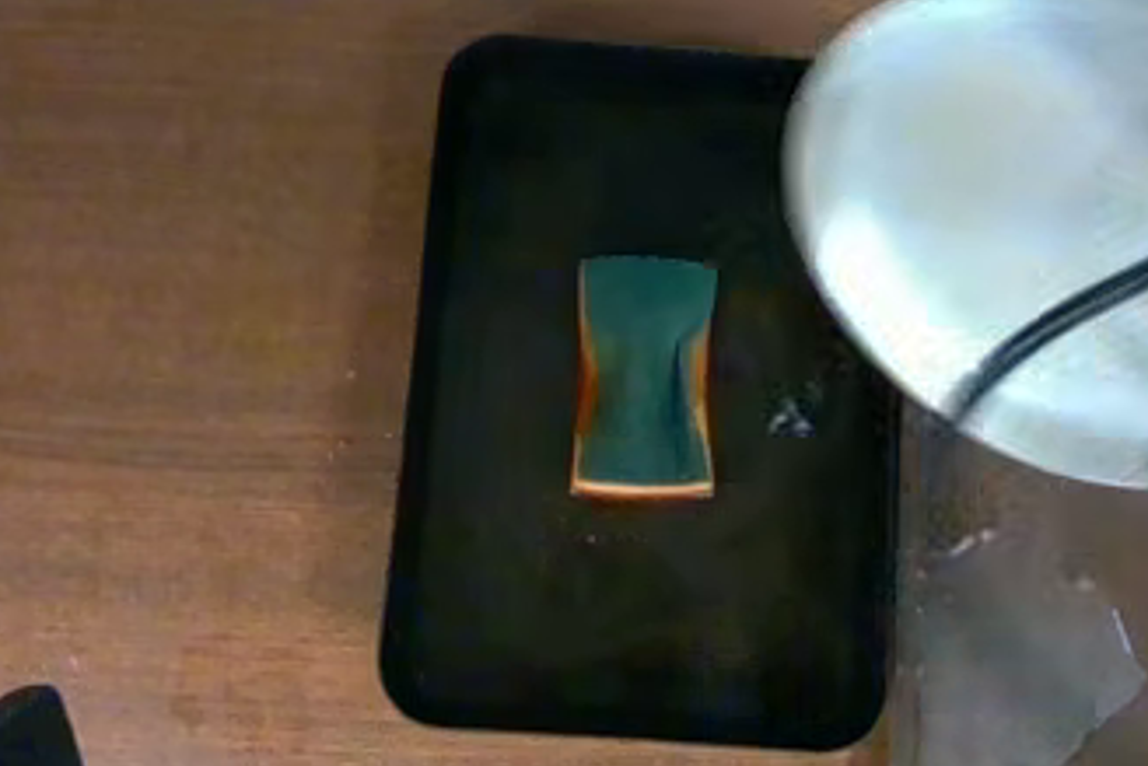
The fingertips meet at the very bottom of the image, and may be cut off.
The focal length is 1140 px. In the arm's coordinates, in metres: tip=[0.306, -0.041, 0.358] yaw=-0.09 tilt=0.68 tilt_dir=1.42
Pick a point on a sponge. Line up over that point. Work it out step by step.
Sponge: pixel (642, 292)
Spot straight below the gripper: (600, 630)
Error right in the image ≈ 0.013 m
Error up in the image ≈ 0.133 m
Image right, in the arm's axes = (cos(yaw), sin(yaw)) = (cos(-0.09), sin(-0.09)) = (0.996, -0.090)
Image up, in the arm's axes = (-sin(yaw), cos(yaw)) = (0.090, 0.996)
Move = error right × image right + error up × image up = 0.013 × (0.996, -0.090) + 0.133 × (0.090, 0.996) = (0.025, 0.131) m
Target = tip + move = (0.306, -0.041) + (0.025, 0.131) = (0.331, 0.090) m
Distance to move = √(0.025² + 0.131²) = 0.133 m
Lined up to begin with (within 0.02 m)? 0.133 ≥ 0.02, so no
